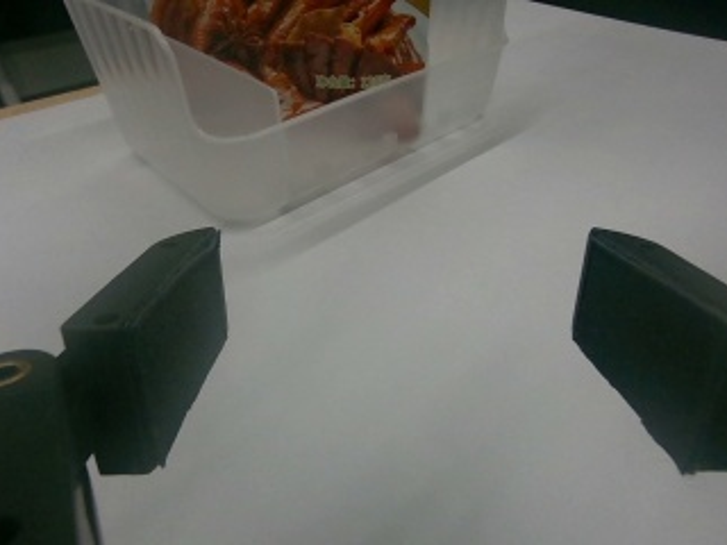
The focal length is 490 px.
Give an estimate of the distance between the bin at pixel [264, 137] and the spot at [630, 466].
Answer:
18.9 centimeters
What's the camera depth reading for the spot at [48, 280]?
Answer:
21.9 centimeters
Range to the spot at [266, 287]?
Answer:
21.5 centimeters
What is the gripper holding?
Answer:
The gripper isn't holding or touching anything.
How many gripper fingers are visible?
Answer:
Two.
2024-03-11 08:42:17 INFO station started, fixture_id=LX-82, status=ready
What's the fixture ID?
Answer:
LX-82
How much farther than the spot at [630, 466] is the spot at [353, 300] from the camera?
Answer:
5.7 centimeters
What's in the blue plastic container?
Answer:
The container is clear, not blue; it holds a food packet.
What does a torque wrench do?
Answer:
It tightens a bolt or nut to a set torque.
